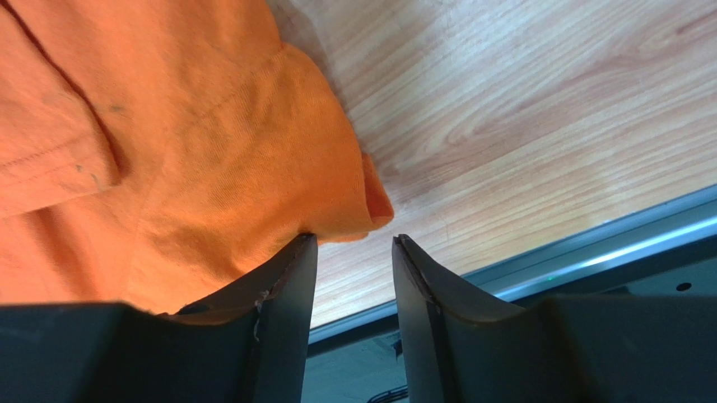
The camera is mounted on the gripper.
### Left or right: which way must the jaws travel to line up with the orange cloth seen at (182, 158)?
left

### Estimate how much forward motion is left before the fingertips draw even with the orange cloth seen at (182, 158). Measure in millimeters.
8

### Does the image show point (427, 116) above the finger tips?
yes

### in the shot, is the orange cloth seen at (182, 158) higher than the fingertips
yes

